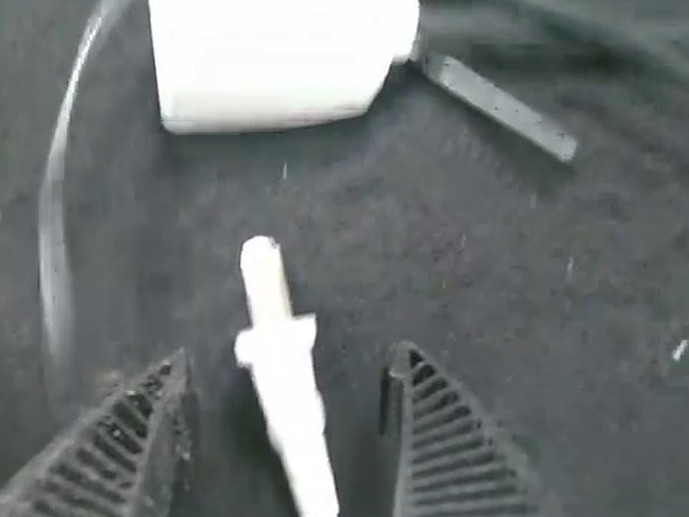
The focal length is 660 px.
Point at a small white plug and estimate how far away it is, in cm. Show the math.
Position in the image: (278, 342)
Edges: (263, 236), (296, 509)
Size in the image = √((296 - 263)² + (509 - 236)²) = 275 px
True size ≈ 5.6 cm
Distance from the camera = focal length · true size / size in the image = 660 · 5.6 / 275 = 13.4 cm
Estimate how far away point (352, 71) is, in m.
0.136
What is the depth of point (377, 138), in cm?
15.0
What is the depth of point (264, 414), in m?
0.134
